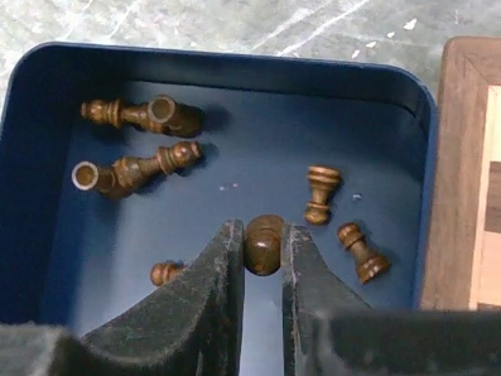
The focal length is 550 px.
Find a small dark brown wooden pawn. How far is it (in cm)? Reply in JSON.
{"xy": [374, 264], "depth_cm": 25.0}
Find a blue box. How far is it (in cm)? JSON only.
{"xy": [299, 112], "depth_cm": 27.2}
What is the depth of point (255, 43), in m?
0.284
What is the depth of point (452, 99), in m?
0.238
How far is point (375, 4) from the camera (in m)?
0.277
